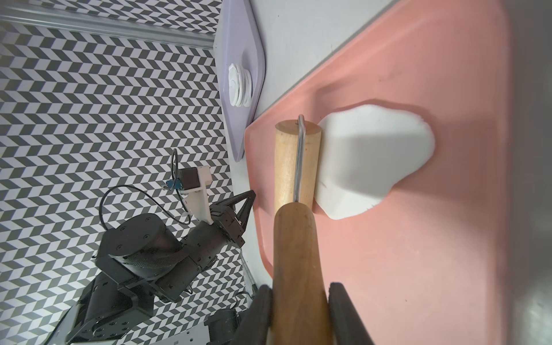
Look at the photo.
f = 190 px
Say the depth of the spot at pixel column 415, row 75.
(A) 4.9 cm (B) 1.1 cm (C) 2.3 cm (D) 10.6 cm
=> D
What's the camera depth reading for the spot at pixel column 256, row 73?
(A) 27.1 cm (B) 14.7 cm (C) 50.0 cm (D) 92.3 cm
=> A
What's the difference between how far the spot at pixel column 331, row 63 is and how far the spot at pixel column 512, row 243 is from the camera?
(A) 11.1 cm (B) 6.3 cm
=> B
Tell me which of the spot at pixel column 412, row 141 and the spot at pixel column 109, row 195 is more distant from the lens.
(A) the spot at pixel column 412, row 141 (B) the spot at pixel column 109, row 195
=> B
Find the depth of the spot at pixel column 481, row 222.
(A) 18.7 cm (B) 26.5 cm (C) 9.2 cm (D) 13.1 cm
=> C
